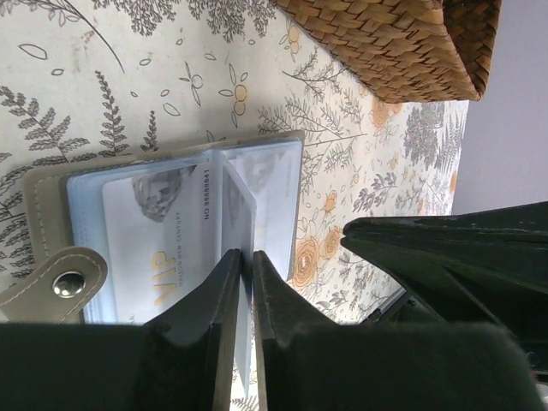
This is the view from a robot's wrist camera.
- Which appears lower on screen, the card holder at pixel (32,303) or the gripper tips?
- The card holder at pixel (32,303) is lower in the shot.
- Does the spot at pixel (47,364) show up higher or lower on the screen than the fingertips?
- The spot at pixel (47,364) is lower in the picture.
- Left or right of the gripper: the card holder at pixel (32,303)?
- Left, judging by the image.
